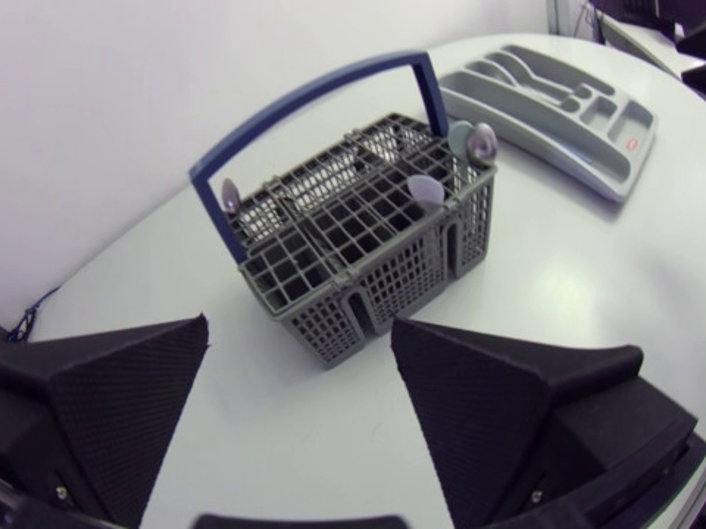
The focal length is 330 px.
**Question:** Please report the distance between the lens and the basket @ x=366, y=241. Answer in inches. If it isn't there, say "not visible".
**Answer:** 9.7 inches

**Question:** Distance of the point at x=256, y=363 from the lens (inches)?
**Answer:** 13.2 inches

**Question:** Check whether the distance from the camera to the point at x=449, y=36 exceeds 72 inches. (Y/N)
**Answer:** N

